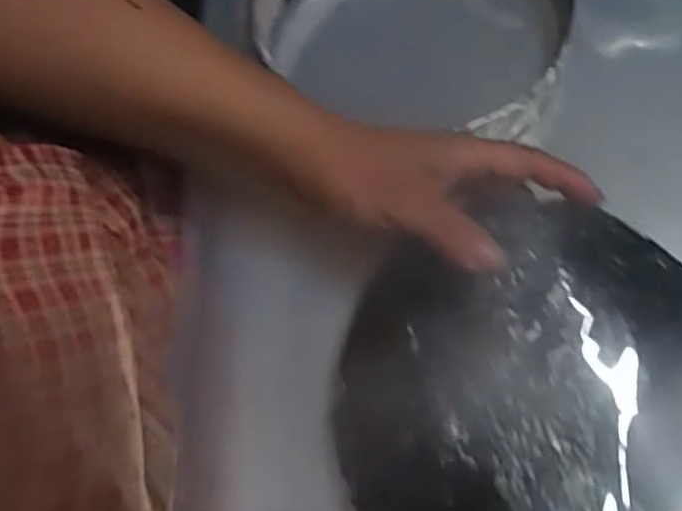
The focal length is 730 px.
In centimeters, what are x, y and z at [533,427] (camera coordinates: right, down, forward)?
(8.2, 7.1, 30.7)

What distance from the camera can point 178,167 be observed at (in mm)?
467

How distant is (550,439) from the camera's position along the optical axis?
0.997ft

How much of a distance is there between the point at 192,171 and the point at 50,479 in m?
0.26

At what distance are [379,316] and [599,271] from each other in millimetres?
105

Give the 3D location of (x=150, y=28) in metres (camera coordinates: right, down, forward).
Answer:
(-0.084, -0.103, 0.337)

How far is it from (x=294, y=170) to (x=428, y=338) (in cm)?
9.8

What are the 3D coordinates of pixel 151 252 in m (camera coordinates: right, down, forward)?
(-0.098, -0.004, 0.419)

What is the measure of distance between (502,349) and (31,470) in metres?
0.18

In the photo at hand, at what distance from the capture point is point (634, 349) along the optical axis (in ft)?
1.01

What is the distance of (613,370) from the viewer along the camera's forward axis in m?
0.30

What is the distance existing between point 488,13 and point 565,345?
276 mm

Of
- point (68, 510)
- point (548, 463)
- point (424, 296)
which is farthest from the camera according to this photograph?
point (424, 296)

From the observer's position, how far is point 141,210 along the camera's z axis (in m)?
0.43

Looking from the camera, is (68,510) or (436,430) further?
(436,430)

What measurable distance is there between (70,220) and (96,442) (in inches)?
2.90

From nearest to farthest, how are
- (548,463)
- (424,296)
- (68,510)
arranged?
(68,510), (548,463), (424,296)

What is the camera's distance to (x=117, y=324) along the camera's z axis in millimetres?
280

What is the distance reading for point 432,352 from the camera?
1.081ft

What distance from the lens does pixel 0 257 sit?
23.9cm

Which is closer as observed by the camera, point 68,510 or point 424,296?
point 68,510

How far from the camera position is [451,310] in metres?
0.33
